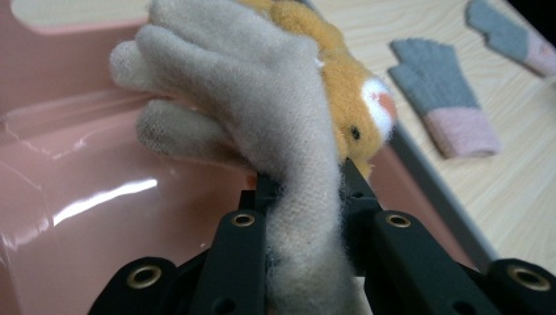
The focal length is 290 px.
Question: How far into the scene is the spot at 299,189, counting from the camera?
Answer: 8.0 centimeters

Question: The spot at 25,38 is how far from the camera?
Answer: 14.1 centimeters

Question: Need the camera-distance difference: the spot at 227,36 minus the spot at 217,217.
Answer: -9.0 centimeters

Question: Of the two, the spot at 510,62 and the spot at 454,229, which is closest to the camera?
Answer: the spot at 454,229

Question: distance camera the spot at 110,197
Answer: 17.0 centimeters

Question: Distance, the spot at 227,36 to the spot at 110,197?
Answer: 12.9 centimeters

